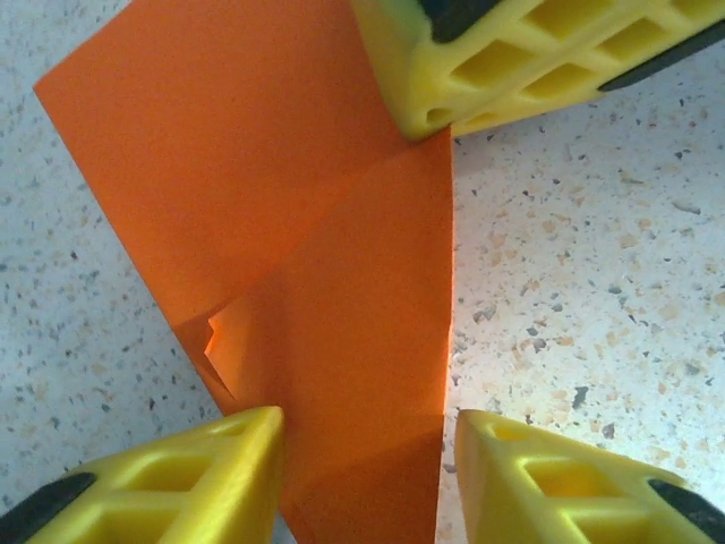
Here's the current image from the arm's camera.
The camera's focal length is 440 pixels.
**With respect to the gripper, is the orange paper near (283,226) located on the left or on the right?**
Left

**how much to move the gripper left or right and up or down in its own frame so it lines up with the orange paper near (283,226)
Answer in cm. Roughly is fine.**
Left: 2 cm and up: 3 cm

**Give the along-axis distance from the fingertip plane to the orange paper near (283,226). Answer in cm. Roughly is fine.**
Approximately 4 cm

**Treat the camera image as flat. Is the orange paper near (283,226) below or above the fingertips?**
Above

